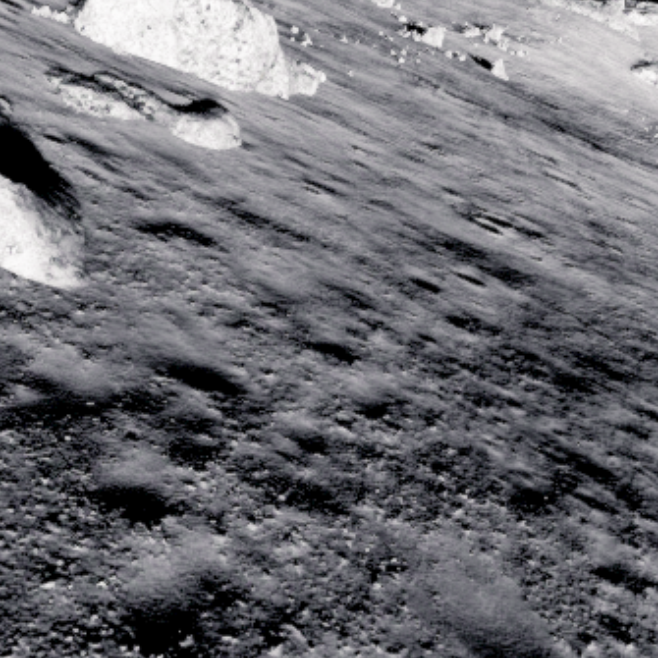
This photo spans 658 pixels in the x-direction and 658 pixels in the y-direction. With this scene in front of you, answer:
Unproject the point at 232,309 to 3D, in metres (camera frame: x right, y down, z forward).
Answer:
(-1.34, -0.30, 8.47)

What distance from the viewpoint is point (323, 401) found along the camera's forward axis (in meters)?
7.91

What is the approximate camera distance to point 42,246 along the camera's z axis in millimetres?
7034

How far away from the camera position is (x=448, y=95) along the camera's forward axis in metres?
32.8

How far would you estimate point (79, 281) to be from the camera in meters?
7.25

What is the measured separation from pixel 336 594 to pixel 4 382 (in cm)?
353

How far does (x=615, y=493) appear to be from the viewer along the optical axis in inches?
382

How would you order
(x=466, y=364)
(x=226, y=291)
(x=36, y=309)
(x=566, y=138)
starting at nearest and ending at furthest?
1. (x=36, y=309)
2. (x=226, y=291)
3. (x=466, y=364)
4. (x=566, y=138)

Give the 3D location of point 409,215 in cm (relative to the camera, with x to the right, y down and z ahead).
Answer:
(188, -285, 1553)

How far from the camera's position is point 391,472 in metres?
7.52

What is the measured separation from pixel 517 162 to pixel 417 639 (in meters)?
23.9

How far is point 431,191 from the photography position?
59.7 feet

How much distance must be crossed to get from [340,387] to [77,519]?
4.01 metres

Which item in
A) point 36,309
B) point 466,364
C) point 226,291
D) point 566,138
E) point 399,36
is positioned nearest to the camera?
point 36,309

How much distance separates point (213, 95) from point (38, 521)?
13.2 metres

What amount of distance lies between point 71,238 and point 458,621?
5987 millimetres

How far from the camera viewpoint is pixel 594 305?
16640 mm

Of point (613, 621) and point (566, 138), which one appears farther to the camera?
point (566, 138)

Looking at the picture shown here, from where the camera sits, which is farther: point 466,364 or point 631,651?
point 466,364

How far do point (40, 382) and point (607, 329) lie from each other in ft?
43.7

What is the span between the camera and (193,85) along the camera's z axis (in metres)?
15.4

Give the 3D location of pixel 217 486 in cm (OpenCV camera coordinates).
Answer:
(-108, 144, 603)

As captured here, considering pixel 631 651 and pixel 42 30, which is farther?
pixel 42 30
